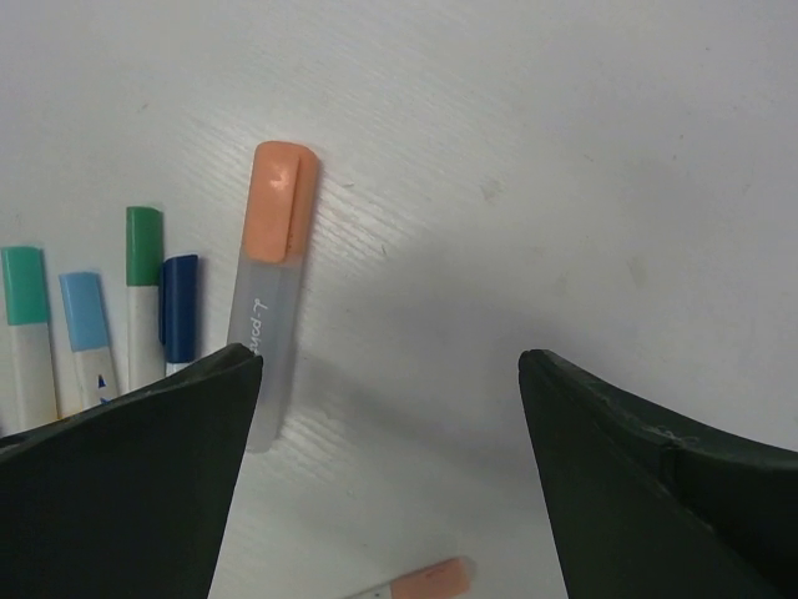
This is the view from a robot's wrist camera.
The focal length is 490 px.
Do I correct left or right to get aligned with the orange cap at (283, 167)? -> Left
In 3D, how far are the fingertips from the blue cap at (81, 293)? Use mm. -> 126 mm
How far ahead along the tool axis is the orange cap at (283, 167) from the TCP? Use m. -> 0.068 m
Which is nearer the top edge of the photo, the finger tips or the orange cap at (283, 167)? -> The orange cap at (283, 167)
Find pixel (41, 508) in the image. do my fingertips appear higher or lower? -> Higher
